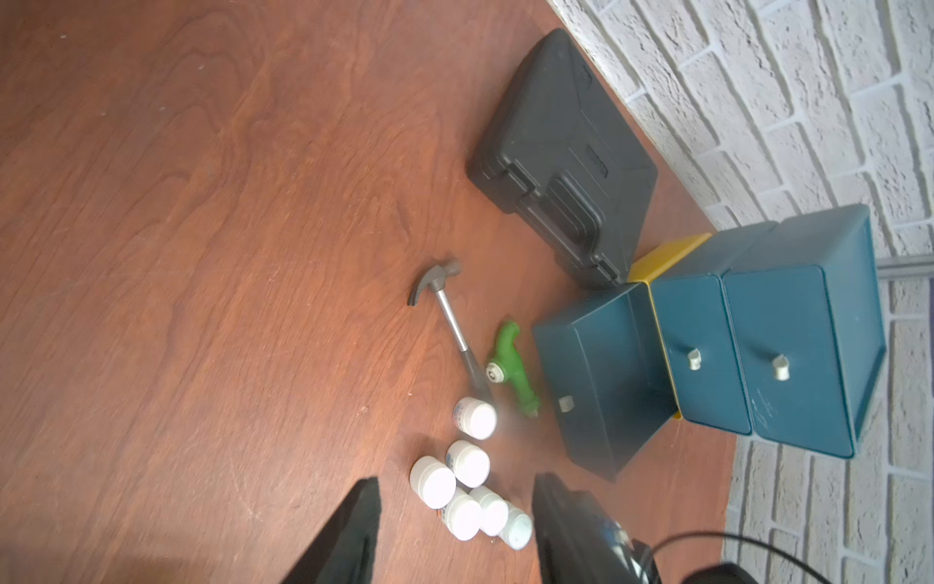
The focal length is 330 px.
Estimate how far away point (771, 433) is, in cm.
34.3
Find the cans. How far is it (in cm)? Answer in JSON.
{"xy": [462, 518], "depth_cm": 31.0}
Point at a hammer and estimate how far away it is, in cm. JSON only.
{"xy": [449, 323], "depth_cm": 34.2}
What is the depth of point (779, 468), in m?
0.660
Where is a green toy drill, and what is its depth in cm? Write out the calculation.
Position in the image: (510, 371)
Edge pixels: (488, 377), (524, 367)
Size in pixels = sqrt((524 - 488)^2 + (377 - 367)^2) = 37 px
True size ≈ 4.2 cm
Depth = focal length * true size / size in pixels = 330 * 4.2 / 37 = 37.5 cm
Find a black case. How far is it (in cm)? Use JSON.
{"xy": [566, 166], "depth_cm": 35.3}
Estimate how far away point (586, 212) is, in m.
0.375
